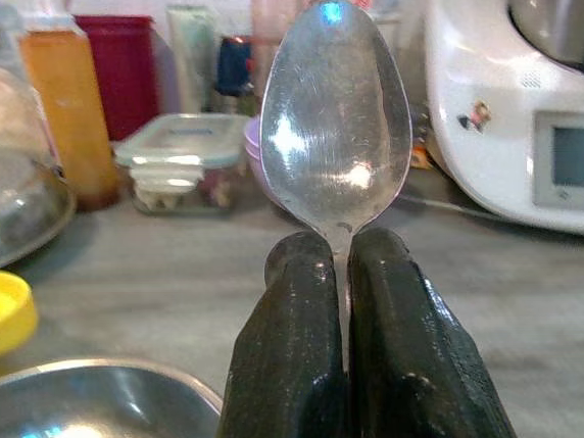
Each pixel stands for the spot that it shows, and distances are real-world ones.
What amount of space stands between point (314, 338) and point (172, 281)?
23.1cm

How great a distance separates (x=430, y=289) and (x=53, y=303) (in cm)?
25.4

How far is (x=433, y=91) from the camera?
34.8 centimetres

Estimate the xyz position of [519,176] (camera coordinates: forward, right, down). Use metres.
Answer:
(0.317, 0.176, -0.033)

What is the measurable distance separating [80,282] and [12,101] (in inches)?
7.85

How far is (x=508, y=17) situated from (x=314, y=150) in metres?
0.337

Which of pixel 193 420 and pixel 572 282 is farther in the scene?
pixel 572 282

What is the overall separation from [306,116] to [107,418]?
0.143 meters

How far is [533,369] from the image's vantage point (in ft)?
0.683

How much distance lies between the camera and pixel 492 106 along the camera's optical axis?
33.1 cm

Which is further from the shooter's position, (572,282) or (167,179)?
(167,179)

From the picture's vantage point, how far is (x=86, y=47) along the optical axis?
34.2cm

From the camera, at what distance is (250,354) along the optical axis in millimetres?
62

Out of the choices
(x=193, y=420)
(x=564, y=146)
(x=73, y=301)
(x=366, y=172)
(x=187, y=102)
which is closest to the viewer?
(x=366, y=172)

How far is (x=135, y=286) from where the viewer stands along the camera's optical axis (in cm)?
27.1

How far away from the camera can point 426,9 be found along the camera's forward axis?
14.87 inches

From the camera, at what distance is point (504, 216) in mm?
323

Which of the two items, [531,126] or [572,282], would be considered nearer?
[572,282]

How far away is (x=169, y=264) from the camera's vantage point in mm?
293

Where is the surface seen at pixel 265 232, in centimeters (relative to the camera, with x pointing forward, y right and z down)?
(33.2, -2.1, 1.0)

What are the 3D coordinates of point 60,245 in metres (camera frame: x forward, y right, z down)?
(0.314, -0.177, 0.020)

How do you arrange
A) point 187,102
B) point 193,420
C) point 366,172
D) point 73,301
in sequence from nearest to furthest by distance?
point 366,172 < point 193,420 < point 73,301 < point 187,102

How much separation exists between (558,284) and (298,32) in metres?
0.249
